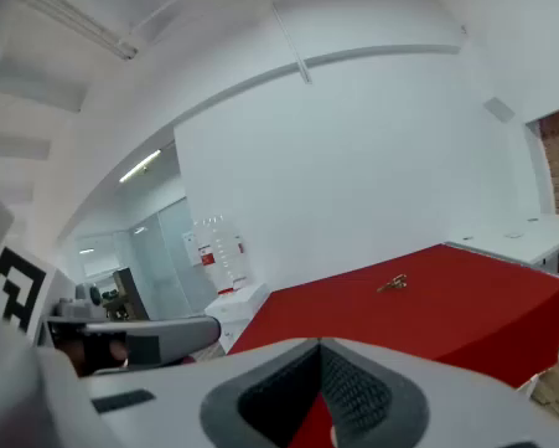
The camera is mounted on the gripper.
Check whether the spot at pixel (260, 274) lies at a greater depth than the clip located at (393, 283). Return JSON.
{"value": true}
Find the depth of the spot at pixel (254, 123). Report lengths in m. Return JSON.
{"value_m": 1.202}
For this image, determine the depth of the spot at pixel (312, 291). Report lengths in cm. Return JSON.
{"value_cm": 98.1}
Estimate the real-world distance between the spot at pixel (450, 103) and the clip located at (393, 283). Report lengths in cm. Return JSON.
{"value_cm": 134.3}
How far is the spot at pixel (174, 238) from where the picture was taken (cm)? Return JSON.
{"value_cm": 305.9}
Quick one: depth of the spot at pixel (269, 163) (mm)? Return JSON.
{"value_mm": 1184}
